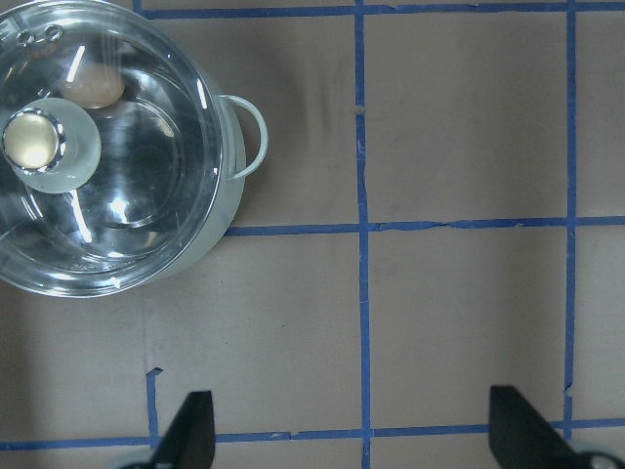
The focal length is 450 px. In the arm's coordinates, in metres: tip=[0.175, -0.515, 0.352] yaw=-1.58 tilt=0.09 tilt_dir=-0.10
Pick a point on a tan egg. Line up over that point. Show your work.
Tan egg: at (96, 87)
Going straight down, the gripper lands at: (324, 284)
Offset right in the picture ~ -0.214 m
Offset up in the picture ~ 0.199 m
Picture right, in the arm's axes = (cos(yaw), sin(yaw)) = (cos(-1.58), sin(-1.58)) = (-0.009, -1.000)
Picture up, in the arm's axes = (-sin(yaw), cos(yaw)) = (1.000, -0.009)
Move = offset right * picture right + offset up * picture up = -0.214 * (-0.009, -1.000) + 0.199 * (1.000, -0.009) = (0.201, 0.212) m
Goal = tip + move = (0.175, -0.515) + (0.201, 0.212) = (0.376, -0.303) m
Distance to move = sqrt(0.201**2 + 0.212**2) = 0.292 m
Lined up before the move (within 0.02 m)? 0.292 >= 0.02, so no
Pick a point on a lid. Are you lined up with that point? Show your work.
Lid: at (111, 146)
Going straight down, the gripper lands at: (324, 284)
Offset right in the picture ~ -0.212 m
Offset up in the picture ~ 0.149 m
Picture right, in the arm's axes = (cos(yaw), sin(yaw)) = (cos(-1.58), sin(-1.58)) = (-0.009, -1.000)
Picture up, in the arm's axes = (-sin(yaw), cos(yaw)) = (1.000, -0.009)
Move = offset right * picture right + offset up * picture up = -0.212 * (-0.009, -1.000) + 0.149 * (1.000, -0.009) = (0.151, 0.211) m
Goal = tip + move = (0.175, -0.515) + (0.151, 0.211) = (0.326, -0.304) m
Distance to move = sqrt(0.151**2 + 0.211**2) = 0.259 m
Lined up (within 0.02 m)? 0.259 >= 0.02, so no
